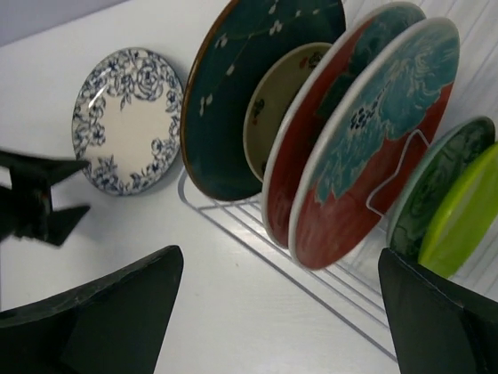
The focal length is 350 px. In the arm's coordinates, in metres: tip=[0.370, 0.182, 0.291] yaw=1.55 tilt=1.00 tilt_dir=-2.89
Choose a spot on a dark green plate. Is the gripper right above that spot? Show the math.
Dark green plate: pixel (253, 33)
Where the gripper would land: (378, 244)
Offset right in the picture ≈ -0.068 m
Offset up in the picture ≈ 0.168 m
Picture right, in the arm's axes = (cos(yaw), sin(yaw)) = (cos(1.55), sin(1.55)) = (0.021, 1.000)
Picture up, in the arm's axes = (-sin(yaw), cos(yaw)) = (-1.000, 0.021)
Move = offset right · picture right + offset up · picture up = -0.068 · (0.021, 1.000) + 0.168 · (-1.000, 0.021) = (-0.169, -0.064) m
New position = tip + move = (0.370, 0.182) + (-0.169, -0.064) = (0.201, 0.118) m
Distance to move = √((-0.169)² + (-0.064)²) = 0.181 m
Lined up (within 0.02 m)? 0.181 ≥ 0.02, so no
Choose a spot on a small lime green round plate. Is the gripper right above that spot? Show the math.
Small lime green round plate: pixel (477, 196)
Where the gripper would land: (378, 244)
Offset right in the picture ≈ 0.091 m
Offset up in the picture ≈ 0.039 m
Picture right, in the arm's axes = (cos(yaw), sin(yaw)) = (cos(1.55), sin(1.55)) = (0.021, 1.000)
Picture up, in the arm's axes = (-sin(yaw), cos(yaw)) = (-1.000, 0.021)
Move = offset right · picture right + offset up · picture up = 0.091 · (0.021, 1.000) + 0.039 · (-1.000, 0.021) = (-0.037, 0.092) m
New position = tip + move = (0.370, 0.182) + (-0.037, 0.092) = (0.333, 0.274) m
Distance to move = √((-0.037)² + 0.092²) = 0.099 m
Lined up (within 0.02 m)? 0.099 ≥ 0.02, so no
